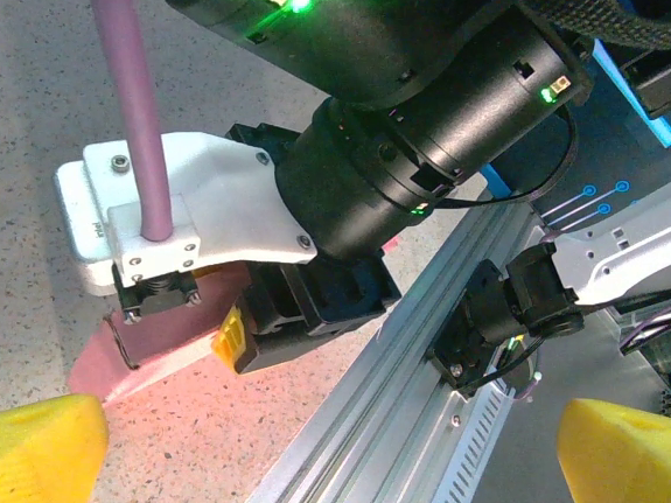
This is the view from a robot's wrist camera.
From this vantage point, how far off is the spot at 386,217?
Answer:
It's roughly 0.169 meters from the lens.
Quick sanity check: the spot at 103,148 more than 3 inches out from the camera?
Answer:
Yes.
